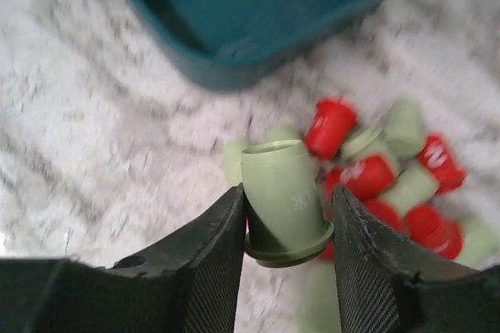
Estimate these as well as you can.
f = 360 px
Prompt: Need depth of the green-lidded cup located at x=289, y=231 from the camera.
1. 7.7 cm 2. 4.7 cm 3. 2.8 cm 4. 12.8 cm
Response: 4

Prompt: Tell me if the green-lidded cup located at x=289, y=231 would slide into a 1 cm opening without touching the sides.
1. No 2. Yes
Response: 1

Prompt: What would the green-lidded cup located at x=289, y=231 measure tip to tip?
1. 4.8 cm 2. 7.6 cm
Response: 1

